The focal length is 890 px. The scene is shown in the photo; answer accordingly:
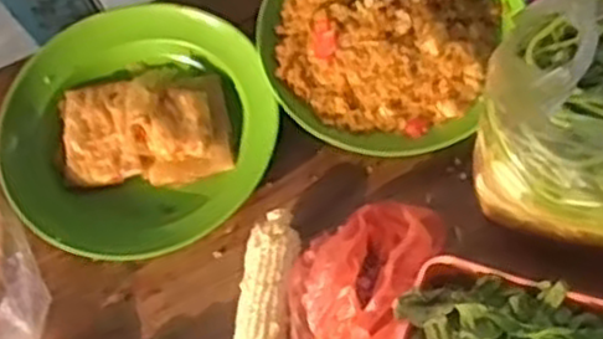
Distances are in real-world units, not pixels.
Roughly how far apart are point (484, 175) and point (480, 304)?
10.5cm

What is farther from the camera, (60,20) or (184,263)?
(60,20)

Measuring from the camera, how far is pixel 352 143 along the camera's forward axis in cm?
70.4

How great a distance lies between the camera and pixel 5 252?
2.348 ft

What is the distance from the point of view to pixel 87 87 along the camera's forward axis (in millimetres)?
773

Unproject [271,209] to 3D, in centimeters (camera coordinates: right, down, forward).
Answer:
(-2.4, 3.2, 72.0)

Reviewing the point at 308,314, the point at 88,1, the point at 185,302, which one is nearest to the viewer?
the point at 308,314

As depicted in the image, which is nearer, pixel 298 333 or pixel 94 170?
pixel 298 333

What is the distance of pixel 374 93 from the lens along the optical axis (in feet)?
2.316

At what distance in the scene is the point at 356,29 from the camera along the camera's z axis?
0.709 meters

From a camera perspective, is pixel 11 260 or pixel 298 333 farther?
pixel 11 260

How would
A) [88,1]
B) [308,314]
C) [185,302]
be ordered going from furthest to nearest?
[88,1]
[185,302]
[308,314]

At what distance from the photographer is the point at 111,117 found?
0.747m

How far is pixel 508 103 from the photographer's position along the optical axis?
1.842ft

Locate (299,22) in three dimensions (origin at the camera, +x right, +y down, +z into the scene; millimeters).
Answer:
(-1, -122, 742)

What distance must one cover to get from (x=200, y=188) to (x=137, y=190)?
54 mm

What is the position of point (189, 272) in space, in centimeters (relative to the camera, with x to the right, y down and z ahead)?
(-8.6, 8.0, 70.5)

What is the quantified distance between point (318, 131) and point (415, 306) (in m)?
0.173

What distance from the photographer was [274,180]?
0.721 metres

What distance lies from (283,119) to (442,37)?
0.471 ft

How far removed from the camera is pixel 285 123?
71.2cm

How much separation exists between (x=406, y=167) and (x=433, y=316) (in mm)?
154

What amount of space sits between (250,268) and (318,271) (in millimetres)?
59
